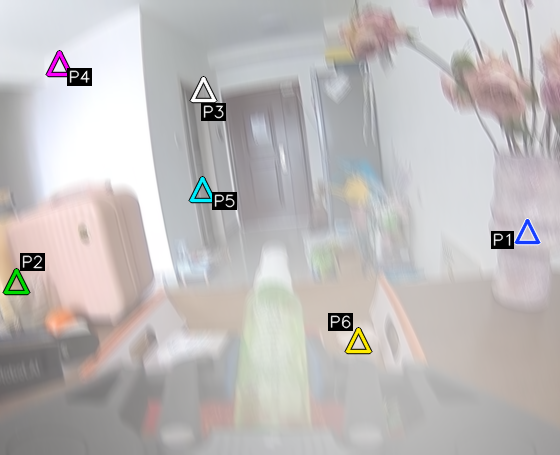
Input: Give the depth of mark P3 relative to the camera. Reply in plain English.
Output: The scene depth at mark P3 is 396 cm.
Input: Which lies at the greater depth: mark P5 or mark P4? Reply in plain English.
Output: Between mark P4 and mark P5, the one that lies farther from the camera is mark P5.
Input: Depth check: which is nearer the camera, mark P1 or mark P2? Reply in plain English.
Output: Of mark P1 and mark P2, the one in front from the camera's view is mark P1.
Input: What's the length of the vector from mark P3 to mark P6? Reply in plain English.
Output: Mark P3 and mark P6 are 429 cm apart.
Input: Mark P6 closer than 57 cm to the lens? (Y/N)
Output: Y
